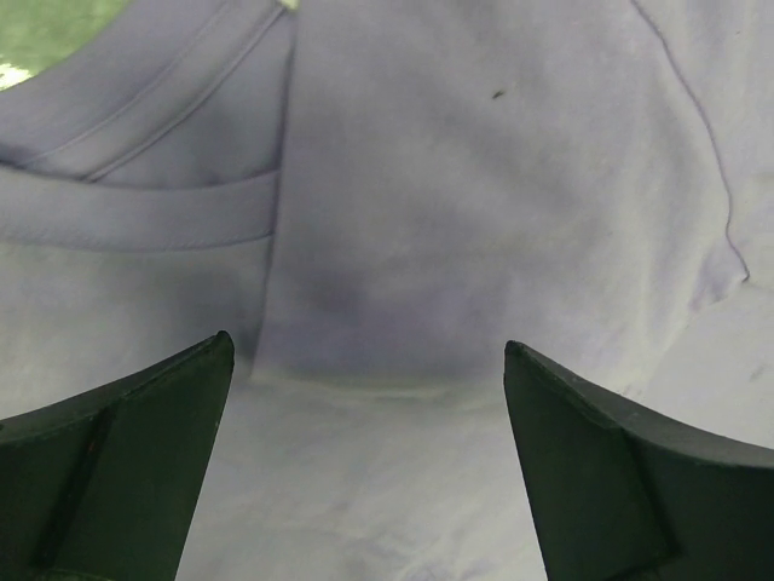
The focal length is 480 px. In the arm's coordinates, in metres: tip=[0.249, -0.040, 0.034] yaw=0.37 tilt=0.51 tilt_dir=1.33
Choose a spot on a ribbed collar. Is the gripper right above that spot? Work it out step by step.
Ribbed collar: pixel (146, 212)
Where the gripper would land: (347, 311)
Offset right in the image ≈ -0.059 m
Offset up in the image ≈ 0.042 m
Image right, in the arm's axes = (cos(yaw), sin(yaw)) = (cos(0.37), sin(0.37)) = (0.932, 0.362)
Image up, in the arm's axes = (-sin(yaw), cos(yaw)) = (-0.362, 0.932)
Move = offset right × image right + offset up × image up = -0.059 × (0.932, 0.362) + 0.042 × (-0.362, 0.932) = (-0.070, 0.018) m
Target = tip + move = (0.249, -0.040) + (-0.070, 0.018) = (0.179, -0.022) m
Distance to move = √((-0.070)² + 0.018²) = 0.072 m
Lined up (within 0.02 m)? 0.072 ≥ 0.02, so no
